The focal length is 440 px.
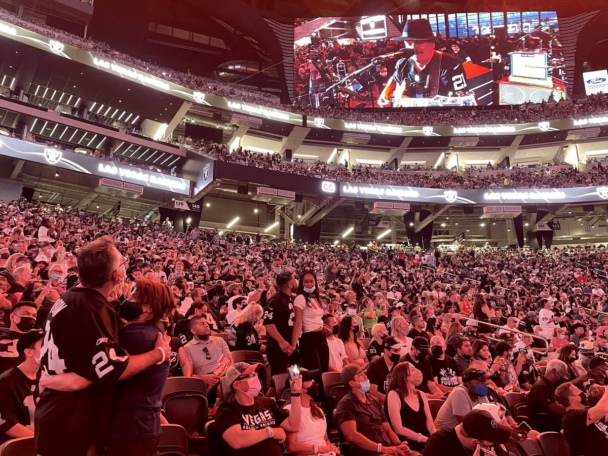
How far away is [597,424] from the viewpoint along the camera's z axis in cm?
412

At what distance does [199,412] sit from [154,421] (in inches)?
61.0

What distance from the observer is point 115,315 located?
8.07ft

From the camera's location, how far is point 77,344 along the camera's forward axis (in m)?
2.23

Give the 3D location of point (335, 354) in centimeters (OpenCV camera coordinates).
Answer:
(39, 157, 549)

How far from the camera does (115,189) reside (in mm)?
24812

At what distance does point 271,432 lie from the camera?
3393 mm

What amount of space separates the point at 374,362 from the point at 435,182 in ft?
95.0

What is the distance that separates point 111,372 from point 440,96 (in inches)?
1524

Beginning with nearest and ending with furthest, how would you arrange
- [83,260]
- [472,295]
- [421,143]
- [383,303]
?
[83,260], [383,303], [472,295], [421,143]

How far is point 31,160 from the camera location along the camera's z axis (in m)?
21.3

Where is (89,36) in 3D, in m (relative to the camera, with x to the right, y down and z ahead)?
(-17.01, -15.16, 35.03)

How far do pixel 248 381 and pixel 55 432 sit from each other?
145 centimetres

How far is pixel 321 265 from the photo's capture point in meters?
20.1

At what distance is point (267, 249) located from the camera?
2183 cm

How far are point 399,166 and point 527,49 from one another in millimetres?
14860

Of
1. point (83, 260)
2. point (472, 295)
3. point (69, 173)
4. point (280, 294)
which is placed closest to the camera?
point (83, 260)

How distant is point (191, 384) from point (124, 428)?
167 cm

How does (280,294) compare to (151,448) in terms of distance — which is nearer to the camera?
(151,448)

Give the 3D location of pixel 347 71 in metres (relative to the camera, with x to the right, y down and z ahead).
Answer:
(3.66, -13.26, 37.38)

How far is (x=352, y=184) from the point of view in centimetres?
2980

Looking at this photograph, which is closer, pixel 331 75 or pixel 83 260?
pixel 83 260
